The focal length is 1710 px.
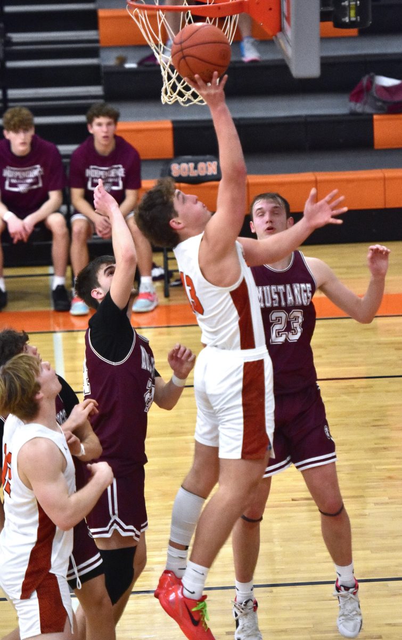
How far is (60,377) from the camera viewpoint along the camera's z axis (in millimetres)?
6363

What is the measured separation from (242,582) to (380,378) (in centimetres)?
520

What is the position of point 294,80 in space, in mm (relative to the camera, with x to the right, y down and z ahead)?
(1163, -2963, 21234)

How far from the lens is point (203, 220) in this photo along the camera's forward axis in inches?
240

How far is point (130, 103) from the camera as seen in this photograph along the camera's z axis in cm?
2127

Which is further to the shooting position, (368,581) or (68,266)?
(68,266)

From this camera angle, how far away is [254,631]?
698 cm

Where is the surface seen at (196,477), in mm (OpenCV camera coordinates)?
(-18, 590, 6422)

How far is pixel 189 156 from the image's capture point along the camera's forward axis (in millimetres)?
17500

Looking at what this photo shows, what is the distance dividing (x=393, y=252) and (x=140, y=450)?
1192cm

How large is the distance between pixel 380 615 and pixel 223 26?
164 inches

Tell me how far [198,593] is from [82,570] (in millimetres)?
456

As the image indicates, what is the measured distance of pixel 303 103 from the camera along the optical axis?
840 inches

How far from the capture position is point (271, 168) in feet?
66.2

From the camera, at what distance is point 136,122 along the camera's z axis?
2005 cm

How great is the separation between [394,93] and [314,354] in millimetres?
7454

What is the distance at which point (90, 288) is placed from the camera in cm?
672

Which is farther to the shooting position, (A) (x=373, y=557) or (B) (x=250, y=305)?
(A) (x=373, y=557)

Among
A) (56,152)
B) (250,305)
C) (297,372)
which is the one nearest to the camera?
(250,305)

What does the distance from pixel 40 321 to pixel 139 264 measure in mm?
1100

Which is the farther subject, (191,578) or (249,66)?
(249,66)

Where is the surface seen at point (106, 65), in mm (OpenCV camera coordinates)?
(-1162, -3127, 21094)

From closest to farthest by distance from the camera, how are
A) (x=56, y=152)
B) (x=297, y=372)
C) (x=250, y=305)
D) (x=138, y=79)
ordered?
(x=250, y=305) → (x=297, y=372) → (x=56, y=152) → (x=138, y=79)
